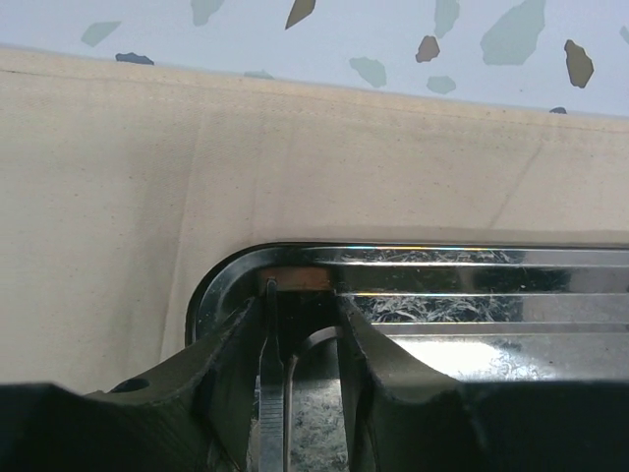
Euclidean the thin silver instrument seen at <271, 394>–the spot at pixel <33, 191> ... 11.7 cm
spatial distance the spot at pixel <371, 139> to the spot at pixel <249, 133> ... 4.6 cm
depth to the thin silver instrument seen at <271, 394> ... 15.3 cm
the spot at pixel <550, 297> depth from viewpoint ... 15.9 cm
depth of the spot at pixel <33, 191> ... 13.8 cm
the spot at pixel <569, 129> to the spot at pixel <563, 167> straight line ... 1.5 cm
